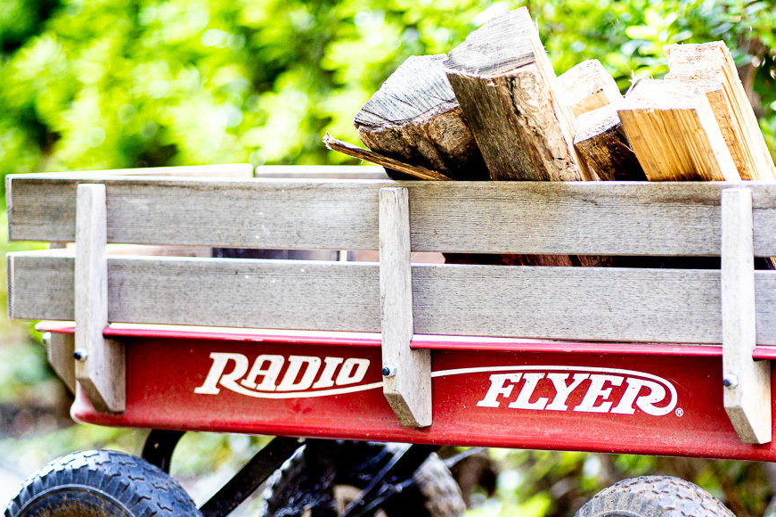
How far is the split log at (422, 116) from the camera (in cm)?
326.8
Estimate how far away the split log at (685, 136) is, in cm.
303.7
